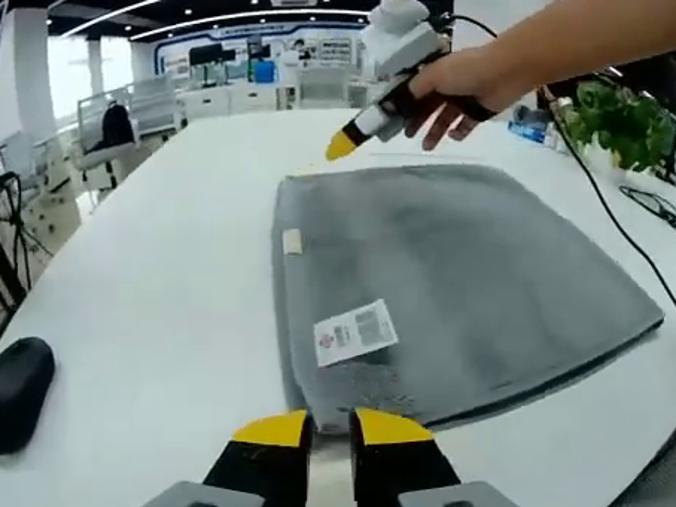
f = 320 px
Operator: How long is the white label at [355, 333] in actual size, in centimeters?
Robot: Estimated 5.1 centimeters.
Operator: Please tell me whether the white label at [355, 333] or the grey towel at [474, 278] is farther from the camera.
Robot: Probably the grey towel.
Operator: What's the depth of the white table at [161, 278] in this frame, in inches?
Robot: 9.5 inches, roughly.
